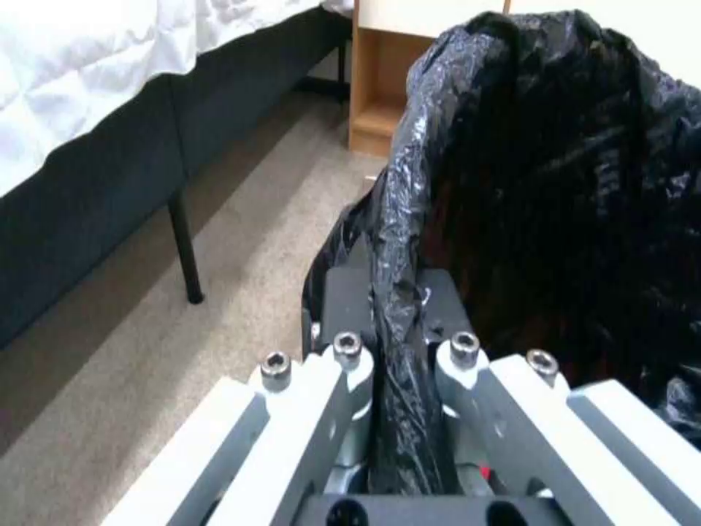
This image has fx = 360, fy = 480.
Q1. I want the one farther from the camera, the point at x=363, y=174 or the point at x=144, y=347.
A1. the point at x=363, y=174

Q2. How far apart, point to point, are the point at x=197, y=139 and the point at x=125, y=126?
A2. 14.9 cm

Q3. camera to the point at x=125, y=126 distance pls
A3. 41.5 cm

